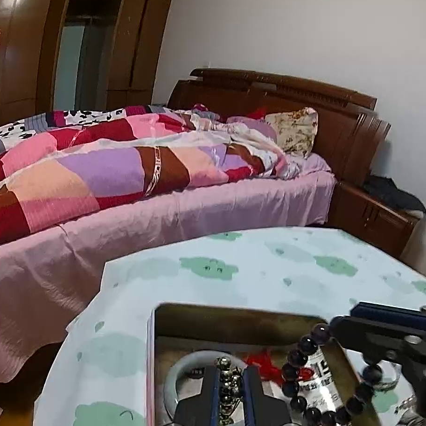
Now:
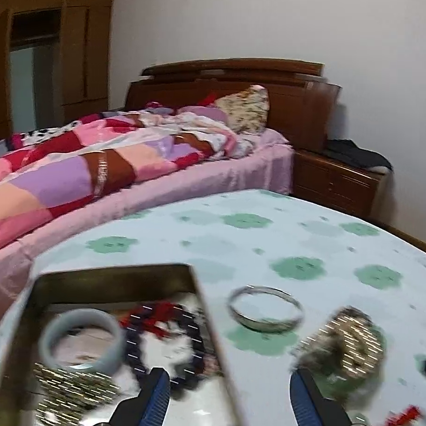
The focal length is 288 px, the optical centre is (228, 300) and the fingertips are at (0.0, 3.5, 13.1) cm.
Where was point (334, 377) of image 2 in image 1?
out of view
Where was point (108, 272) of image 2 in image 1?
[240, 313]
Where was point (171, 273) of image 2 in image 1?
[301, 322]
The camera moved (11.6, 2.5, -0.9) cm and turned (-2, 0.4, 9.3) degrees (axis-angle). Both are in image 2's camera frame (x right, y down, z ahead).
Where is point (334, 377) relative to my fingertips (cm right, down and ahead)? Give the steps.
In image 1: out of view, so can't triangulate
Estimated depth ≈ 19.6 cm
Right of the camera ≈ 7.8 cm
Down from the camera ≈ 5.6 cm
From the fingertips = (right, down, depth) - fingertips = (7.8, 5.6, 19.6) - (0.0, 3.5, 13.1) = (7.8, 2.1, 6.5) cm
Between the fingers? no
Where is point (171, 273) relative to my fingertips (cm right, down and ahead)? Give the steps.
In image 1: (301, 322)
Lens distortion: small
With the camera's turn undone = (301, 322) rotated by (2, -0.4, -9.3) degrees = (301, 300)
Parallax in x = 301 - 171 = 130 px
Pixels from centre = 301 - 228 = 73 px
Depth = (focal length × move right - pixels from centre × move ahead) / parallax = (288 × 11.6 - 73 × (-0.9)) / 130 = (3340.8 - (-65.7)) / 130 = 3406.5 / 130 = 26.2 cm
Right of the camera = (x - centre x) × depth / focal length = (171 - 228) × 26.2 / 288 = -5.2 cm
Down from the camera = (y - centre y) × depth / focal length = (273 - 300) × 26.2 / 288 = -2.5 cm
From the fingertips = (right, down, depth) - fingertips = (-5.2, -2.5, 26.2) - (0.0, 3.5, 13.1) = (-5.2, -6.0, 13.1) cm
Between the fingers? no
